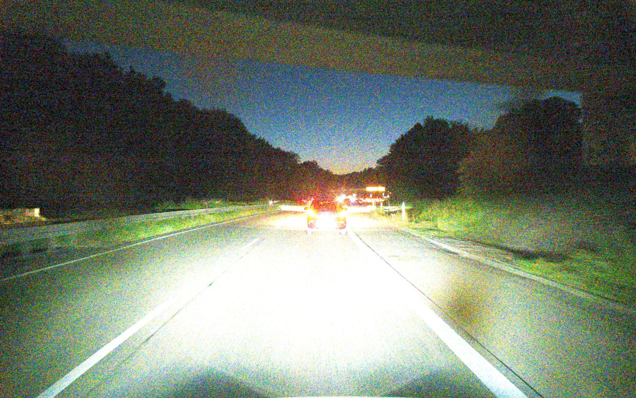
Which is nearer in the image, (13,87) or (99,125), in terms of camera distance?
(13,87)

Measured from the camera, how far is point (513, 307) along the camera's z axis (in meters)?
8.07

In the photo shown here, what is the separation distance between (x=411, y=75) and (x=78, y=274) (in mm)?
13342

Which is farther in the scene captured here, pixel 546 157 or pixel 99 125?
pixel 99 125

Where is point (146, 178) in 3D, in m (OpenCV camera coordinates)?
(-23.56, -2.65, 74.70)

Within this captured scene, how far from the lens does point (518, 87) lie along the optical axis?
22099mm

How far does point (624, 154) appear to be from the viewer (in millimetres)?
23290

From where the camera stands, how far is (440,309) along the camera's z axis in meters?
7.80

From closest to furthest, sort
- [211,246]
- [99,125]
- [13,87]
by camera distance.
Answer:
[211,246], [13,87], [99,125]

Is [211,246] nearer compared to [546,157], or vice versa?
[211,246]

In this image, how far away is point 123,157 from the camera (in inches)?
2503

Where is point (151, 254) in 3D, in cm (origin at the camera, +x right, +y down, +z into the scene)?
(-446, 141, 1453)

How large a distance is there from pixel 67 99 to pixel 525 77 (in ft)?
168

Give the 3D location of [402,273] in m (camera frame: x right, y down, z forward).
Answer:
(1.79, 1.49, 11.39)

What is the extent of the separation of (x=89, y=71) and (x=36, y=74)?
9.13 metres

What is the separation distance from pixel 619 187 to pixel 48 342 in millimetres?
21166

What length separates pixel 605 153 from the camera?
24355 mm

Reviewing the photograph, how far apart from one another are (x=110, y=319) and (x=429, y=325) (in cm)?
395

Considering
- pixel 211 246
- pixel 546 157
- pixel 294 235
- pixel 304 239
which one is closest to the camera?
pixel 211 246

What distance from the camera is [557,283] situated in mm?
10226

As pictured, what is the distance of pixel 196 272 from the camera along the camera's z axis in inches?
435

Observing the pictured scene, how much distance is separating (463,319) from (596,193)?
56.4ft

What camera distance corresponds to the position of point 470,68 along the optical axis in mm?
18200
